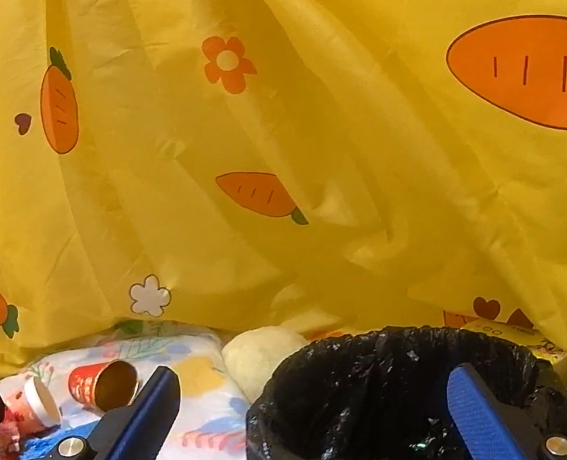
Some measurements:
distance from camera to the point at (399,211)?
461 millimeters
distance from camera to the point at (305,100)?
476 millimeters
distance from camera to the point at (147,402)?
87 millimeters
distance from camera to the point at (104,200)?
476 millimeters
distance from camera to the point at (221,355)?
487 millimeters
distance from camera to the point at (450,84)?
255 millimeters
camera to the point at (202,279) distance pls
565 millimeters
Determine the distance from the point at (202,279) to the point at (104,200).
198 millimeters
